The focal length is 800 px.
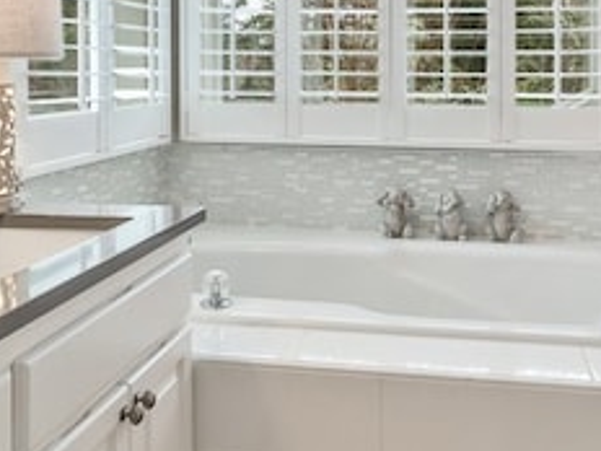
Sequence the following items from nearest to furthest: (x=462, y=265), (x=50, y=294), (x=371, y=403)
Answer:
(x=50, y=294), (x=371, y=403), (x=462, y=265)

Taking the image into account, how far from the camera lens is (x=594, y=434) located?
1.65 metres

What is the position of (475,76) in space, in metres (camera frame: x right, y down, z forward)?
(0.61, -0.52, 2.71)

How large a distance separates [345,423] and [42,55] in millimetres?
1004

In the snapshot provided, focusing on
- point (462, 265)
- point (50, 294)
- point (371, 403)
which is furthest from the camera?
point (462, 265)

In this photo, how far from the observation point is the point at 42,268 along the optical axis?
4.14 feet

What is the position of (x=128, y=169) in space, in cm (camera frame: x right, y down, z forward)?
(-58, -20, 278)

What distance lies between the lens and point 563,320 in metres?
2.68

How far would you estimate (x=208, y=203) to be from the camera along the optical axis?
3.14 metres

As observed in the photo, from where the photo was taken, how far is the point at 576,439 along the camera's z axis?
1.66m

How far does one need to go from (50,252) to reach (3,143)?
1.03 ft

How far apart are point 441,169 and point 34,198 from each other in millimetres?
1385

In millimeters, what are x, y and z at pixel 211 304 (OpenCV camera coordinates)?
(-235, 202, 2250)

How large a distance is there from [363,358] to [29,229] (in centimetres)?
75

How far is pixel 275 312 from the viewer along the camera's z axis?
2060 millimetres

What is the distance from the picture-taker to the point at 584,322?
2.66 m

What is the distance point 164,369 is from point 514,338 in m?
0.80

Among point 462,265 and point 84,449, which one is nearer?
point 84,449

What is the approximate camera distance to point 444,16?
106 inches

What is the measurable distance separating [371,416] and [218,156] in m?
1.55

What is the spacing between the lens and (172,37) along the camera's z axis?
9.76ft
